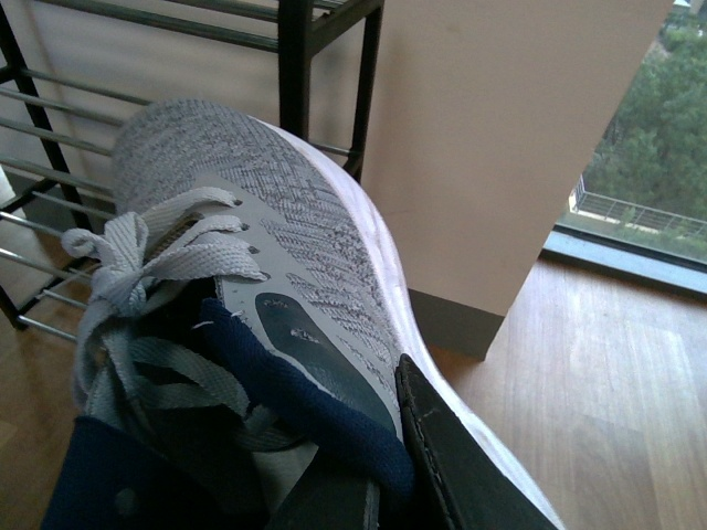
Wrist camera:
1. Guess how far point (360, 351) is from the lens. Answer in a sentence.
Its depth is about 0.084 m.
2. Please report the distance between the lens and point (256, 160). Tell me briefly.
0.143 m or so.
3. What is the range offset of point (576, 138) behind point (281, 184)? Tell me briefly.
by 0.327 m
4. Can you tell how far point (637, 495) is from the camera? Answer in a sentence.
It's 0.617 m away.
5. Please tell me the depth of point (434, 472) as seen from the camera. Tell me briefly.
0.065 m.
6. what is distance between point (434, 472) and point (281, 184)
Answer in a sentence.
I get 0.097 m.
